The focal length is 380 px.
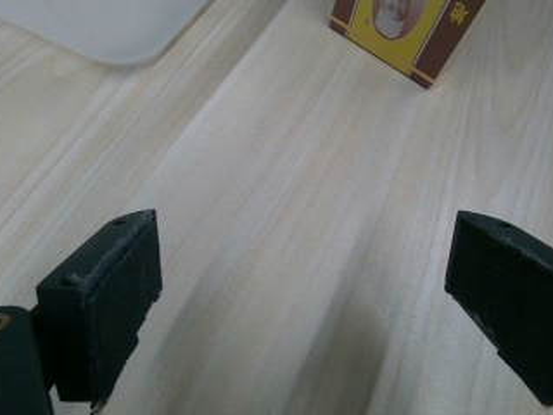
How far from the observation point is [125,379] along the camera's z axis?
4.27 inches

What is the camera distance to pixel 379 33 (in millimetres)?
170

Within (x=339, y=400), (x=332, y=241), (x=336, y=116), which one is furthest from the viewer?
(x=336, y=116)

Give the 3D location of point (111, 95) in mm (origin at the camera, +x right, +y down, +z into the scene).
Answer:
(-68, -46, 153)

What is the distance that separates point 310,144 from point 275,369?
0.281 ft

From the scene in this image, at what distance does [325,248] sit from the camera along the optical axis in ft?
0.438

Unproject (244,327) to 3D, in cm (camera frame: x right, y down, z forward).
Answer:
(-1.0, 3.8, 11.8)

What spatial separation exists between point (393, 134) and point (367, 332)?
84mm

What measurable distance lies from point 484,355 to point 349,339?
0.045 meters

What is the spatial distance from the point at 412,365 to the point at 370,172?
7.2cm

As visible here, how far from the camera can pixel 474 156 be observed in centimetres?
15.9

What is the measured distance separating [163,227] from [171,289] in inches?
0.89

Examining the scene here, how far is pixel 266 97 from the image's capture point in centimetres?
16.2

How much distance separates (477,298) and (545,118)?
14.5 cm

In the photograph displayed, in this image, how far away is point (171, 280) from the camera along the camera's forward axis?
0.402 ft

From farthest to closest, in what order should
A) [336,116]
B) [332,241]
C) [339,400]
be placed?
[336,116], [332,241], [339,400]

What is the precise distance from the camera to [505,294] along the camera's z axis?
64 millimetres

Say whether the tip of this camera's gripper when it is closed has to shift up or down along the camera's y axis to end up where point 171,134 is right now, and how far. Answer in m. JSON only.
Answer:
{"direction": "up", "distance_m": 0.037}

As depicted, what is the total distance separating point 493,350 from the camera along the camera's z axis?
12.3cm

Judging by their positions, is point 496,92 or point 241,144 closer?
point 241,144

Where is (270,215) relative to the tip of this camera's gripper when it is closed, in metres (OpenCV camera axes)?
(-0.010, -0.005, 0.023)

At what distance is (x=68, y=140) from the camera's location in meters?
0.142

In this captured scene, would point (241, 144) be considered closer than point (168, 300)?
No

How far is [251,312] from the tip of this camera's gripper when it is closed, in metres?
0.032

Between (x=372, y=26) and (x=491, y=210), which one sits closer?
(x=491, y=210)

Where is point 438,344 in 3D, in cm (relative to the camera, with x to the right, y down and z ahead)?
(5.3, 4.5, 12.2)

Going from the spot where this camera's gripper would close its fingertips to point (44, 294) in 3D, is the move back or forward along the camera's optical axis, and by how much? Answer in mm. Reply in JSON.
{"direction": "back", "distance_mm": 52}
